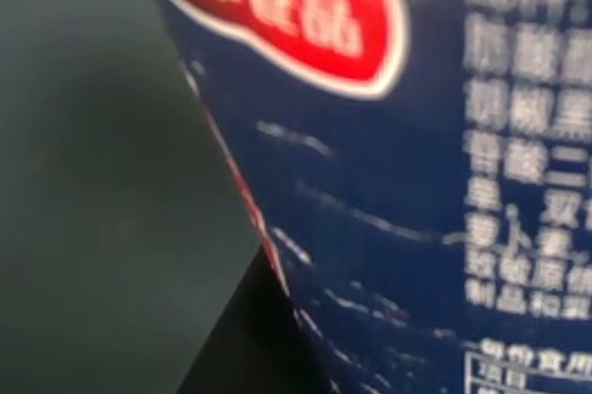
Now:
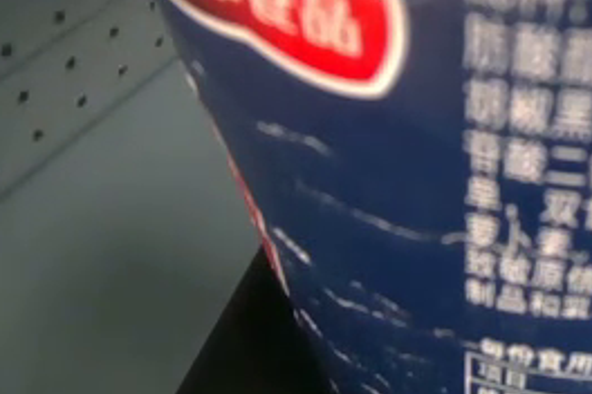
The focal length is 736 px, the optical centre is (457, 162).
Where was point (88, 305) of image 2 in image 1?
[70, 119]
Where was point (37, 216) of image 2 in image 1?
[16, 11]
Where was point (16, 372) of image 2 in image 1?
out of view
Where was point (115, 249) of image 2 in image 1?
[106, 60]
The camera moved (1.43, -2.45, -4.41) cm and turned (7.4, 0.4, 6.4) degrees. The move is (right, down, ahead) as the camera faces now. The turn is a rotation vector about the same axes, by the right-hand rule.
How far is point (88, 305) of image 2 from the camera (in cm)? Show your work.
Match in image 1: (70, 119)
Lens distortion: small
Corrected for the turn = (70, 119) rotated by (-7.4, -0.4, -6.4) degrees = (65, 258)
Disparity in y = 258 − 305 = -47 px
Pixels from centre = 258 − 162 = 96 px
Depth = (focal length × move down − pixels from centre × move ahead) / disparity = (736 × (-2.45) − 96 × (-4.41)) / (-47) = (-1803.2 − (-423.36)) / (-47) = -1379.84 / (-47) = 29.4 cm
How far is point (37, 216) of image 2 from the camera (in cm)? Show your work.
Match in image 1: (16, 11)
Lens distortion: small
Corrected for the turn = (16, 11) rotated by (-7.4, -0.4, -6.4) degrees = (6, 157)
Disparity in y = 157 − 216 = -59 px
Pixels from centre = 157 − 162 = -5 px
Depth = (focal length × move down − pixels from centre × move ahead) / disparity = (736 × (-2.45) − (-5) × (-4.41)) / (-59) = (-1803.2 − 22.05) / (-59) = -1825.25 / (-59) = 30.9 cm
